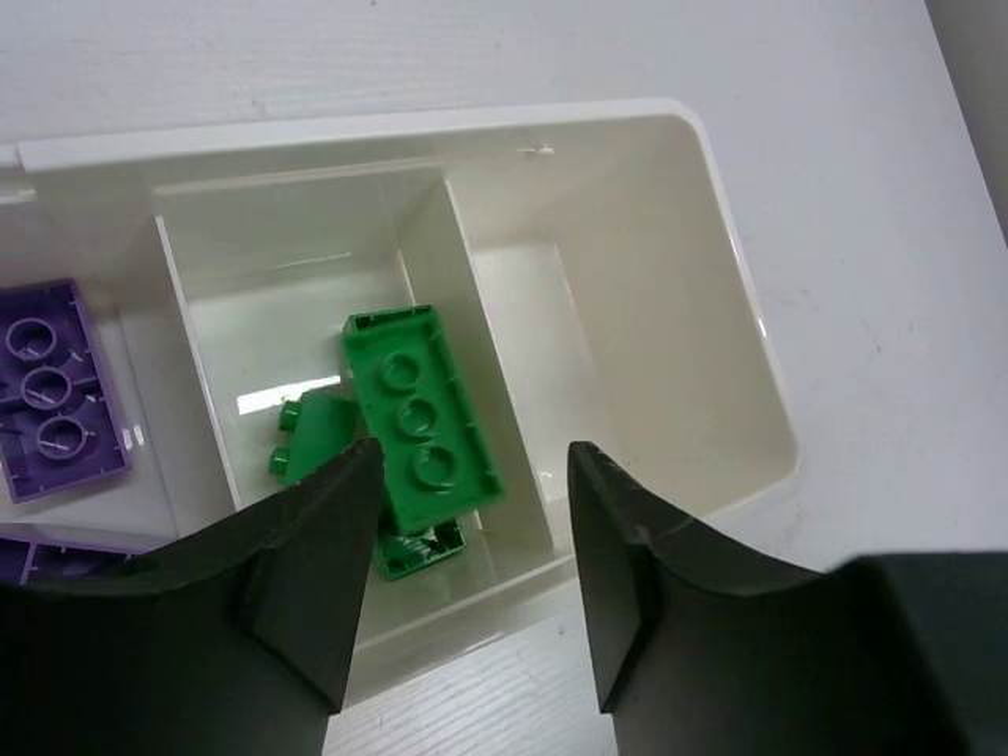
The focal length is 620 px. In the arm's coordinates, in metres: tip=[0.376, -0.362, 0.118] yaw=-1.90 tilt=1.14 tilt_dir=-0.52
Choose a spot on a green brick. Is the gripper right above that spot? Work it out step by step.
Green brick: pixel (418, 418)
Going straight down, the gripper lands at: (419, 471)
Gap right in the picture ~ 0.000 m
Gap up in the picture ~ 0.019 m
Picture right, in the arm's axes = (cos(yaw), sin(yaw)) = (cos(-1.90), sin(-1.90)) = (-0.323, -0.946)
Picture up, in the arm's axes = (-sin(yaw), cos(yaw)) = (0.946, -0.323)
Move = gap right * picture right + gap up * picture up = 0.000 * (-0.323, -0.946) + 0.019 * (0.946, -0.323) = (0.018, -0.006) m
New position = tip + move = (0.376, -0.362) + (0.018, -0.006) = (0.394, -0.368) m
Distance to move = sqrt(0.018**2 + (-0.006)**2) = 0.019 m
Lined up (within 0.02 m)? 0.019 < 0.02, so yes
